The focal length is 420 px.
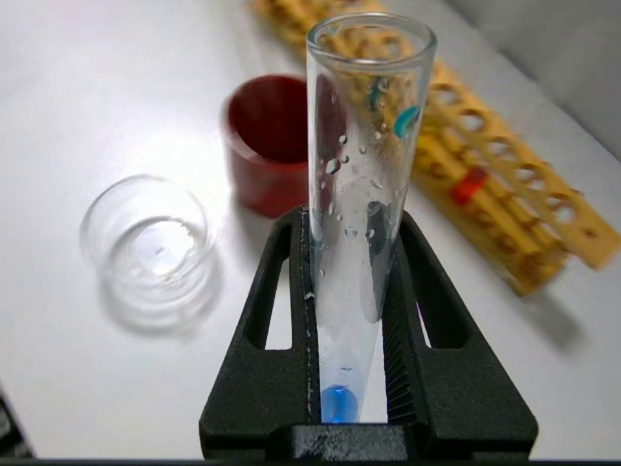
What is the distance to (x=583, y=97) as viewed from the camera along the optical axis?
447mm

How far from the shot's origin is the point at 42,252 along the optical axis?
310 mm

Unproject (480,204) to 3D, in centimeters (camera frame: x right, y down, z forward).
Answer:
(15.3, -2.5, 37.8)

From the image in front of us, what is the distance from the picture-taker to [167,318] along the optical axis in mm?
308

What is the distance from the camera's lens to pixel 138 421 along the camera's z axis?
0.28 meters

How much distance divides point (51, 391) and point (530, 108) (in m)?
0.52

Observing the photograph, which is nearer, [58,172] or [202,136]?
[58,172]

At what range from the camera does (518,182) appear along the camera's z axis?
0.995 ft

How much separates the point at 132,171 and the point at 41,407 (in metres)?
0.19

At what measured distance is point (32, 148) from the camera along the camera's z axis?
344 mm

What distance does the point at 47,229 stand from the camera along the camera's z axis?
0.32 metres

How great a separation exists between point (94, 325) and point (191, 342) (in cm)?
6.9

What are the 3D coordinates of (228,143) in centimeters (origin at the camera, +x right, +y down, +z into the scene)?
(-5.5, -6.0, 28.3)

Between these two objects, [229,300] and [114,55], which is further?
[114,55]

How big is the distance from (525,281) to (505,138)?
0.12 meters

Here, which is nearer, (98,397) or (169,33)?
(98,397)

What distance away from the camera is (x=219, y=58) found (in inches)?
16.67

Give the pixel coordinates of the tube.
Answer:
(357, 195)
